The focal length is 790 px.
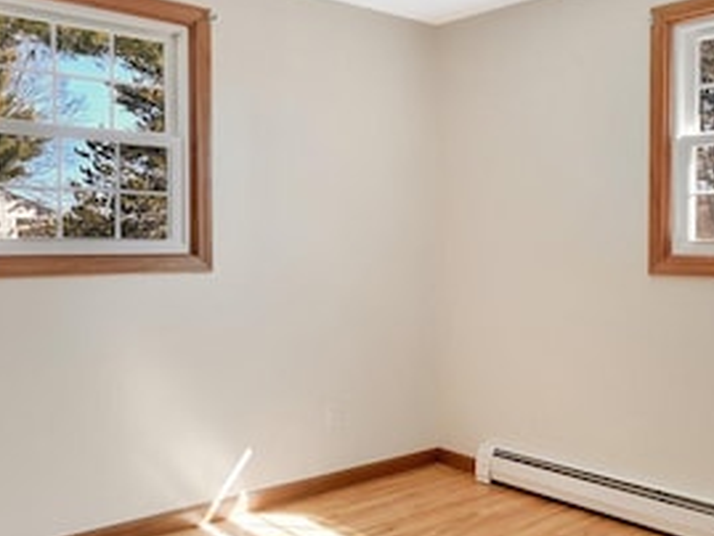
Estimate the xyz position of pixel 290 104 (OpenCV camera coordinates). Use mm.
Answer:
(-322, -842, 4096)

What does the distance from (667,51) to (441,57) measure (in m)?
1.53

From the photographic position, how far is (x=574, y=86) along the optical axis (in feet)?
12.9

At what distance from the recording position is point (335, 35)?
14.0 feet

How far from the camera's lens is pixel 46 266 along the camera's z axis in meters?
3.39

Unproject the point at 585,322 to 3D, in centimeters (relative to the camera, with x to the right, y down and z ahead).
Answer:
(117, 28, 390)

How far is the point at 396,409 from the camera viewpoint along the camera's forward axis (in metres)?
4.56

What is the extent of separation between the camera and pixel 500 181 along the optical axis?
14.2ft

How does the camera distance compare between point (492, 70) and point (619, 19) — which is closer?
point (619, 19)

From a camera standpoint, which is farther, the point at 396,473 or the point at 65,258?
the point at 396,473

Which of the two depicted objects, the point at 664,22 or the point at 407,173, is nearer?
the point at 664,22

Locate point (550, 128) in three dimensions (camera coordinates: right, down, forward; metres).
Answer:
(1.03, -0.73, 4.04)

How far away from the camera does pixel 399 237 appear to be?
4.56m

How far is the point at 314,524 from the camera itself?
377cm

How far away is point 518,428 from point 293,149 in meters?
1.93

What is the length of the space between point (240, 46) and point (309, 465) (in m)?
2.17

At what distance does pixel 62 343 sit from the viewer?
11.3 feet

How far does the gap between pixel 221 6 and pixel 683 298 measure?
8.44 ft

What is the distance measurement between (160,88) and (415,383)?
2.16m

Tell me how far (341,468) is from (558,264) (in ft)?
5.28

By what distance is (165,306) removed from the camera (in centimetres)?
370
